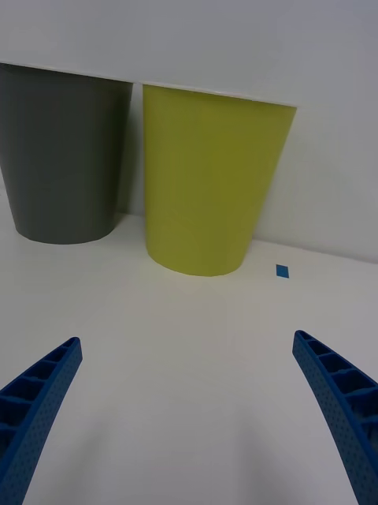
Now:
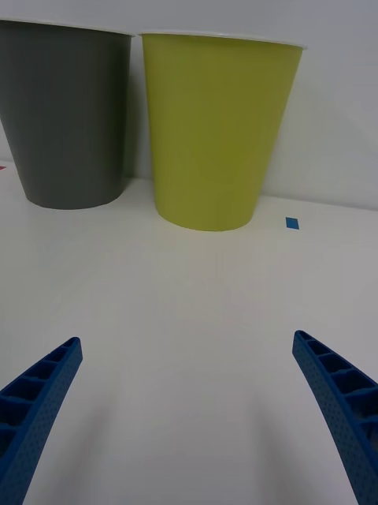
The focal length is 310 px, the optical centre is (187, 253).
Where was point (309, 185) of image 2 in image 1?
[301, 232]
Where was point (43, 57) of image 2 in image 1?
[45, 101]
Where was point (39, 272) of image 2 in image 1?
[20, 314]
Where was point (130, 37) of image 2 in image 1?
[132, 84]
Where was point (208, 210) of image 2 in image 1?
[198, 255]
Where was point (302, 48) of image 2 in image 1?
[296, 108]
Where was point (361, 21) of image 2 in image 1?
[350, 86]
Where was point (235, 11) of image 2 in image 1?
[234, 67]
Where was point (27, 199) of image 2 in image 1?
[17, 231]
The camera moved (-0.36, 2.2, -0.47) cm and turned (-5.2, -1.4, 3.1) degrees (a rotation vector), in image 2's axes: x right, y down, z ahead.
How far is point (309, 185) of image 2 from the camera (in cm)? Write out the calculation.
Match in image 1: (301, 232)
Lens distortion: small
With the camera's turn undone = (301, 232) rotated by (5.2, 1.4, -3.1) degrees = (309, 197)
Shift in y = 197 - 185 = 12 px
Pixels from centre = 197 - 253 = -56 px
Depth = (focal length * move down - pixels from centre * move ahead) / shift = (310 * 2.2 - (-56) * (-0.47)) / 12 = (682 - 26.32) / 12 = 655.68 / 12 = 54.6 cm
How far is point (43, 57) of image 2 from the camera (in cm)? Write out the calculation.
Match in image 1: (45, 101)
Lens distortion: small
With the camera's turn undone = (45, 101) rotated by (5.2, 1.4, -3.1) degrees = (38, 75)
Shift in y = 75 - 57 = 18 px
Pixels from centre = 75 - 253 = -178 px
Depth = (focal length * move down - pixels from centre * move ahead) / shift = (310 * 2.2 - (-178) * (-0.47)) / 18 = (682 - 83.66) / 18 = 598.34 / 18 = 33.2 cm
